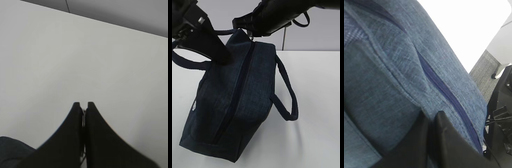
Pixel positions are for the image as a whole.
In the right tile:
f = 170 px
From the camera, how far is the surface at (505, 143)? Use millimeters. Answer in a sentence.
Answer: The distance between the lens and the surface at (505, 143) is 512 millimetres.
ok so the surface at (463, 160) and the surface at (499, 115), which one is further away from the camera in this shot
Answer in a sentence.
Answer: In terms of distance to the camera, between the surface at (463, 160) and the surface at (499, 115) the larger belongs to the surface at (499, 115).
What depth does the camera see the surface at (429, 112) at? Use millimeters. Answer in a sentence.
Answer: The picture puts the surface at (429, 112) at a depth of 107 millimetres.
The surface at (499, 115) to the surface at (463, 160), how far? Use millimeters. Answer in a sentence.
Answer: A string stretched from the surface at (499, 115) to the surface at (463, 160) would measure 482 millimetres.
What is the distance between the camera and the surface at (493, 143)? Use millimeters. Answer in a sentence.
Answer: The z-distance from the camera to the surface at (493, 143) is 493 millimetres.
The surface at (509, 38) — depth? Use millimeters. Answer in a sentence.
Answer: The camera sees the surface at (509, 38) at a depth of 1270 millimetres.
